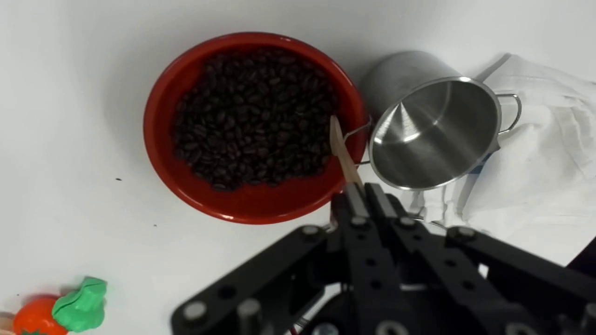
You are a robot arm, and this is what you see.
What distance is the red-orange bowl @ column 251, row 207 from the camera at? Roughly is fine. That's 0.29 m.
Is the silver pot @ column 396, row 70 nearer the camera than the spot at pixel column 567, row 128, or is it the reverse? That's the silver pot @ column 396, row 70.
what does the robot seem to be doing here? it looks like it's stirring or scooping dark beans with a wooden utensil.
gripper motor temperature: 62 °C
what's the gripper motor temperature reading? the gripper motor is at 62 °C.
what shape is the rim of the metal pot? round
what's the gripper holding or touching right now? a light wooden utensil
